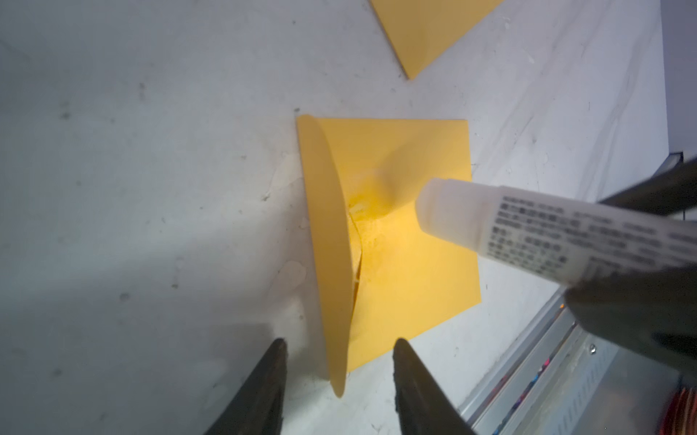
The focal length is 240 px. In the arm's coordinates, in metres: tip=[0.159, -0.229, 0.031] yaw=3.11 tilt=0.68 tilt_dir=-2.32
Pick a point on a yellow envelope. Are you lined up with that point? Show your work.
Yellow envelope: pixel (398, 280)
Spot straight below the gripper: (340, 349)
Gap right in the picture ≈ 0.041 m
Gap up in the picture ≈ 0.019 m
Picture right, in the arm's axes = (cos(yaw), sin(yaw)) = (cos(3.11), sin(3.11)) = (-1.000, 0.032)
Picture up, in the arm's axes = (-sin(yaw), cos(yaw)) = (-0.032, -1.000)
Move = gap right × picture right + gap up × picture up = 0.041 × (-1.000, 0.032) + 0.019 × (-0.032, -1.000) = (-0.042, -0.018) m
New position = tip + move = (0.159, -0.229) + (-0.042, -0.018) = (0.117, -0.247) m
Length of the move = √((-0.042)² + (-0.018)²) = 0.046 m
Lined up (within 0.02 m)? 0.046 ≥ 0.02, so no
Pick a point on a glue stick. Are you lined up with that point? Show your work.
Glue stick: pixel (570, 240)
Spot straight below the gripper: (340, 349)
Gap right in the picture ≈ 0.041 m
Gap up in the picture ≈ 0.043 m
Picture right, in the arm's axes = (cos(yaw), sin(yaw)) = (cos(3.11), sin(3.11)) = (-1.000, 0.032)
Picture up, in the arm's axes = (-sin(yaw), cos(yaw)) = (-0.032, -1.000)
Move = gap right × picture right + gap up × picture up = 0.041 × (-1.000, 0.032) + 0.043 × (-0.032, -1.000) = (-0.042, -0.042) m
New position = tip + move = (0.159, -0.229) + (-0.042, -0.042) = (0.117, -0.271) m
Length of the move = √((-0.042)² + (-0.042)²) = 0.059 m
Lined up (within 0.02 m)? 0.059 ≥ 0.02, so no
